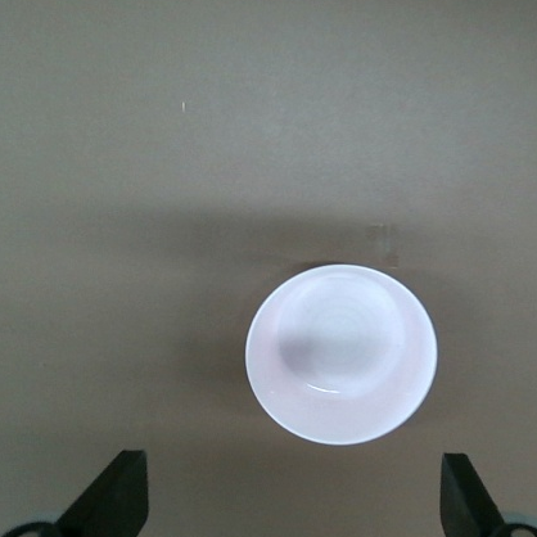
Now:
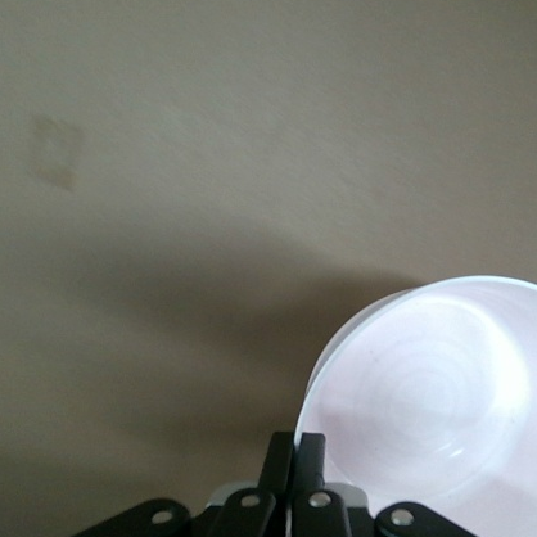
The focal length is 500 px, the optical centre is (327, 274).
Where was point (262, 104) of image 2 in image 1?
[509, 176]
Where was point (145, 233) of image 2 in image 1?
[450, 281]
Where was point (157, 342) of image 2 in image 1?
[471, 349]
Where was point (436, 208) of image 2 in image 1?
out of view
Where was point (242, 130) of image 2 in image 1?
[499, 197]
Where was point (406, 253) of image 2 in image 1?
out of view
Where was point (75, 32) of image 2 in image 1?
[380, 166]
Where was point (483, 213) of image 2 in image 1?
out of view
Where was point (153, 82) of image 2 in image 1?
[435, 183]
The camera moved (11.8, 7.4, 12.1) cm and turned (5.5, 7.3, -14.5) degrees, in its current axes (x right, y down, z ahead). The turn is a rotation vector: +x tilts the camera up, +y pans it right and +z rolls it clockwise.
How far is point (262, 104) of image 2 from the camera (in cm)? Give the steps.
In image 1: (509, 176)
Lens distortion: small
With the camera's turn undone = (509, 176) rotated by (-5.5, -7.3, 14.5) degrees = (451, 266)
Disparity in x = 451 - 262 = 189 px
Pixels from centre = 451 - 327 = 124 px
Depth = (focal length * move right - pixels from centre * move ahead) / disparity = (500 * 11.8 - 124 * 12.1) / 189 = (5900 - 1500.4) / 189 = 4399.6 / 189 = 23.3 cm
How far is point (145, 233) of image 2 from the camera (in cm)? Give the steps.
In image 1: (450, 281)
Lens distortion: small
With the camera's turn undone = (450, 281) rotated by (-5.5, -7.3, 14.5) degrees = (374, 350)
Disparity in x = 374 - 145 = 229 px
Pixels from centre = 374 - 327 = 47 px
Depth = (focal length * move right - pixels from centre * move ahead) / disparity = (500 * 11.8 - 47 * 12.1) / 229 = (5900 - 568.7) / 229 = 5331.3 / 229 = 23.3 cm
